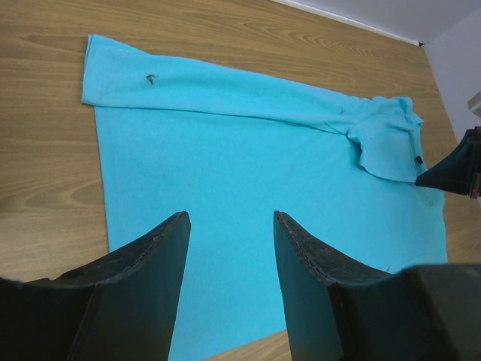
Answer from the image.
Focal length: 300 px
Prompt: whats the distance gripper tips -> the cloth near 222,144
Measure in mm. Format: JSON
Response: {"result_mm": 235}

